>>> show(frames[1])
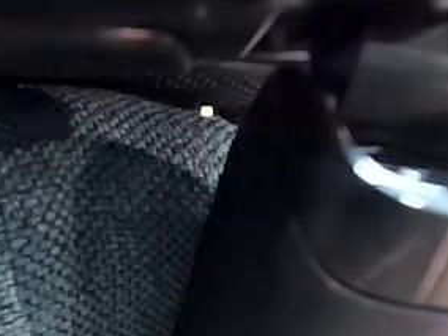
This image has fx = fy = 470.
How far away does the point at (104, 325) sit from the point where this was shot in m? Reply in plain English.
Looking through the camera, the point at (104, 325) is about 0.070 m away.
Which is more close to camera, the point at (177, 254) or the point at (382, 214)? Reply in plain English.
Between the point at (177, 254) and the point at (382, 214), the one that comes first in depth is the point at (382, 214).
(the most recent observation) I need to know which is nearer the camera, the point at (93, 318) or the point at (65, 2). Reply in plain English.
Looking at the point at (93, 318) and the point at (65, 2), the camera sits closer to the point at (65, 2).
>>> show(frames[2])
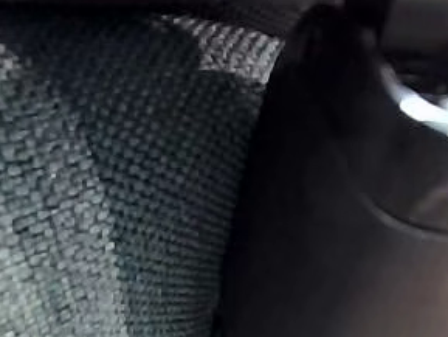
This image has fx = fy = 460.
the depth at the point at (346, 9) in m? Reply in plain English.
Relative to the camera, the point at (346, 9) sits at a depth of 0.063 m.
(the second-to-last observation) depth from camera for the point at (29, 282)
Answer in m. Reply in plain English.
The estimated depth of the point at (29, 282) from the camera is 0.063 m.
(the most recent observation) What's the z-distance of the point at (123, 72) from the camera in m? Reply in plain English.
Seen from the camera, the point at (123, 72) lies at a depth of 0.072 m.
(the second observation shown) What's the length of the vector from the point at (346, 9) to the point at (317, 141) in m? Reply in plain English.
Between the point at (346, 9) and the point at (317, 141), the distance is 0.018 m.
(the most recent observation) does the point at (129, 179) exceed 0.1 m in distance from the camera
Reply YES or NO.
NO
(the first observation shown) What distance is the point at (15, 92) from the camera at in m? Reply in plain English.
Relative to the camera, the point at (15, 92) sits at a depth of 0.064 m.
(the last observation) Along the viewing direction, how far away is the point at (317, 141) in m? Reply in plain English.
The distance from the camera to the point at (317, 141) is 0.065 m.
